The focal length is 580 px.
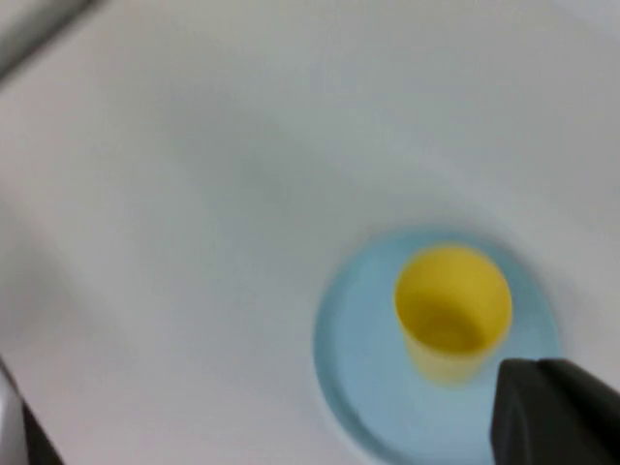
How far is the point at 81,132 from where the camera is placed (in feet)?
1.998

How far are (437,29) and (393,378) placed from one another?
352 millimetres

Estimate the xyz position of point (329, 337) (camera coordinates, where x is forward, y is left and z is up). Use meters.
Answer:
(0.466, -0.022, -0.079)

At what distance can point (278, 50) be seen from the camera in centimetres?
61.2

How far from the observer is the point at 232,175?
55.3 cm

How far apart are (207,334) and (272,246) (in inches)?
3.68

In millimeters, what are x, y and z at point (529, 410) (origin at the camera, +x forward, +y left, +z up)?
(93, -36, -27)

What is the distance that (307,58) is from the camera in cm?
60.1

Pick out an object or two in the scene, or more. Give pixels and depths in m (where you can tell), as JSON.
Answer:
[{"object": "plate", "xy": [354, 354], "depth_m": 0.457}, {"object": "cup", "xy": [453, 308]}]

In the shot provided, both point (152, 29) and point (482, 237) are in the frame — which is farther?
point (152, 29)

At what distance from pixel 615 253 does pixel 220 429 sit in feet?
1.087

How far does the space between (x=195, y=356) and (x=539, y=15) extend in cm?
45.5

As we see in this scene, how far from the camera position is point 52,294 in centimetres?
52.5

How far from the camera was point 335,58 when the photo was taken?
595 mm

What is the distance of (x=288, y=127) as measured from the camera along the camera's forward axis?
1.862 ft

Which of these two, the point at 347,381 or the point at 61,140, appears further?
the point at 61,140

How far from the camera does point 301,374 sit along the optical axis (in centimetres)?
45.5
